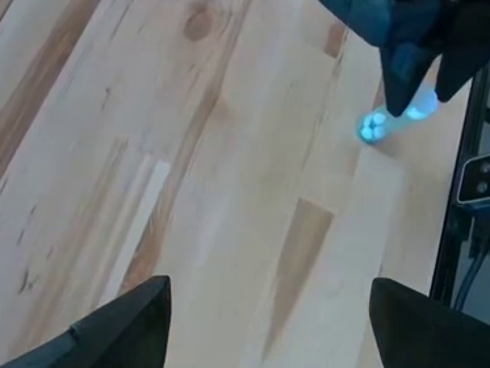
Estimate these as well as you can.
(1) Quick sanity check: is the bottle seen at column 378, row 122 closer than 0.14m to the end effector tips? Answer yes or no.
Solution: No
